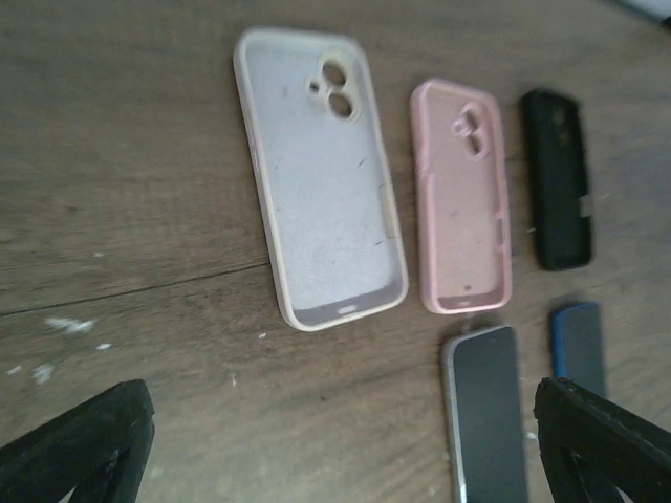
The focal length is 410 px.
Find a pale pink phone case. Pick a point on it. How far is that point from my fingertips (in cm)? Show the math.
Where the fingertips would meet: at (342, 404), depth ≈ 9.5 cm
Pale pink phone case: at (457, 135), depth ≈ 28.7 cm
Forward = object depth − fingertip depth = 28.7 − 9.5 = 19.2 cm
Right of the fingertips ≈ 8.2 cm
Down from the fingertips ≈ -11.8 cm
Distance = √(forward² + right² + down²) = √(19.2² + 8.2² + (-11.8)²) = 24.0 cm
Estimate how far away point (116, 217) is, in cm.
17.1
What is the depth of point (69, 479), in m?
0.067
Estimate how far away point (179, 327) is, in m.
0.182
